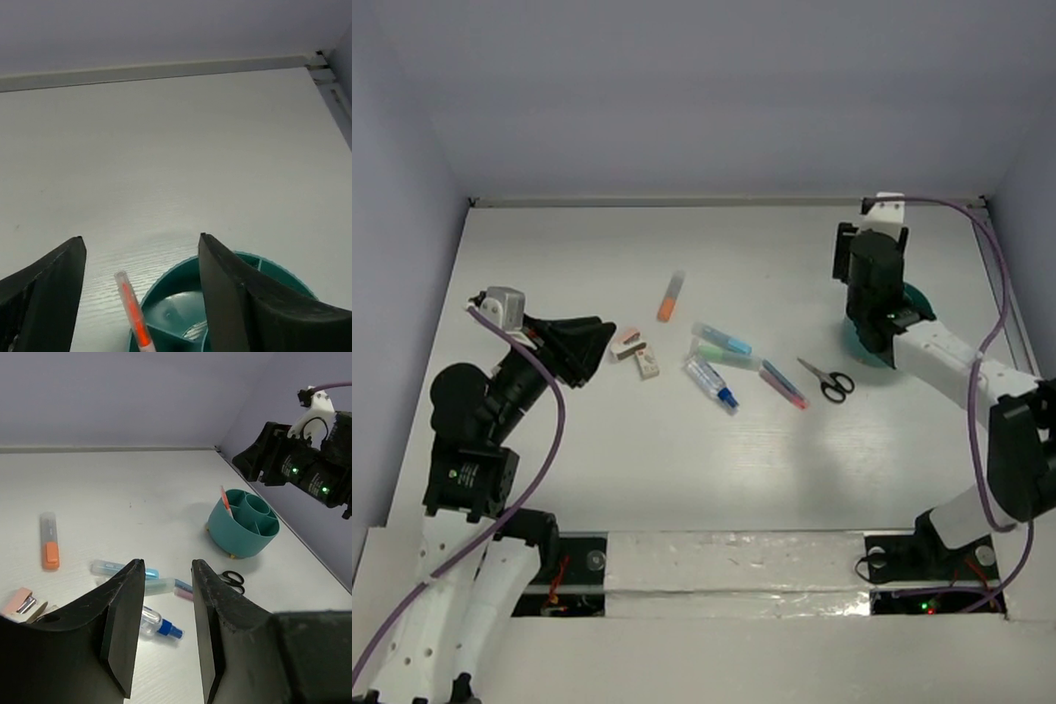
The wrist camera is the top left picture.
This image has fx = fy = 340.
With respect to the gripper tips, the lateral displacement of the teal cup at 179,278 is 2.5 cm to the right.
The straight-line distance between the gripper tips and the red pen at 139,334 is 9.7 cm.
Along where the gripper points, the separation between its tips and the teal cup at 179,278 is 3.8 cm.
